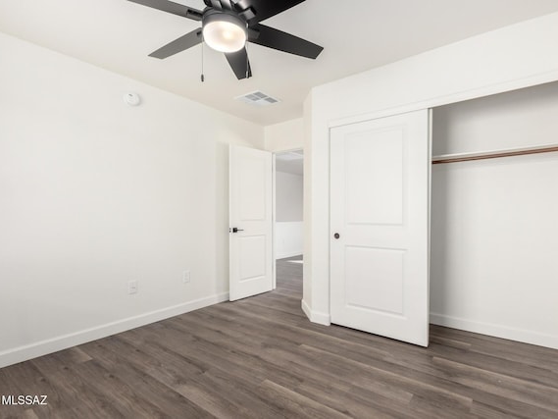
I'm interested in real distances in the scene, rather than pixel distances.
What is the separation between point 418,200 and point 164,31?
259 centimetres

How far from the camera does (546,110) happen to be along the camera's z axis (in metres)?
2.70

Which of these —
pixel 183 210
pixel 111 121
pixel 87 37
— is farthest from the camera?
pixel 183 210

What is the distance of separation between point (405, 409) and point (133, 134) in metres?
3.39

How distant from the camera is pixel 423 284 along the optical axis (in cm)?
271

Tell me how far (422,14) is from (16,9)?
2909 millimetres

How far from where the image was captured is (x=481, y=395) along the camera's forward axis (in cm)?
195

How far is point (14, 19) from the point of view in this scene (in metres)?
2.20

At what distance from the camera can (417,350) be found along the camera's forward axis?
2604 millimetres

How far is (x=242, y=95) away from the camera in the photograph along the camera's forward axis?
358 cm

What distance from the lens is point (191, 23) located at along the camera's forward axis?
2.26m

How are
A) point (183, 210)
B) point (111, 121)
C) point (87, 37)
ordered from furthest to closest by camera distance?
point (183, 210), point (111, 121), point (87, 37)

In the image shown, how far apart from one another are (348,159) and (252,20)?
177 centimetres

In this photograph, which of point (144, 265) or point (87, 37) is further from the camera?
point (144, 265)

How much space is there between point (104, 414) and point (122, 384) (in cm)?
32

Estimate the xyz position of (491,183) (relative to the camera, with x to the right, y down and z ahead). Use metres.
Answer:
(2.09, -0.25, 2.94)

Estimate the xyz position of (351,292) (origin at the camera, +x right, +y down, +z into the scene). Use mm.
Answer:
(758, 871, 3110)

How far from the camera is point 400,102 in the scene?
2.83 meters

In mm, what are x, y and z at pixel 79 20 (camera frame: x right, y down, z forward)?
(-1494, -1421, 2216)

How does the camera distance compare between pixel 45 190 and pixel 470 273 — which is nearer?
pixel 45 190

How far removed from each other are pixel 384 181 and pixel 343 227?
0.63m

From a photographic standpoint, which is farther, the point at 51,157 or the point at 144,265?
the point at 144,265

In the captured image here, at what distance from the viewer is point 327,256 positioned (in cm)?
328
